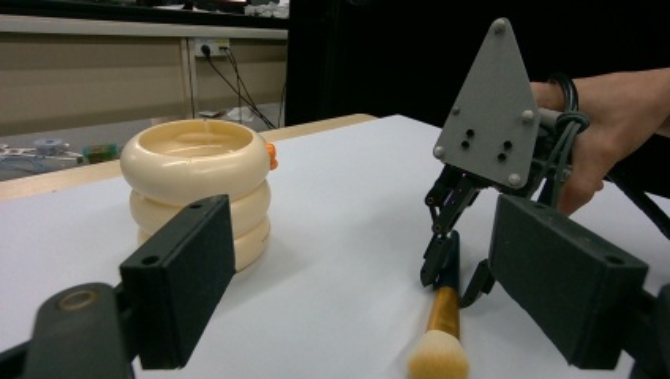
How far back from the lens is point x=550, y=315?
Answer: About 8.0 centimetres.
Estimate the camera's range to point x=174, y=141.
Answer: About 28.6 centimetres.
Is it point x=82, y=37 or point x=173, y=46 that's farther from the camera?
Answer: Point x=173, y=46.
What depth does the camera see point x=275, y=183 at?
Answer: About 41.2 centimetres.
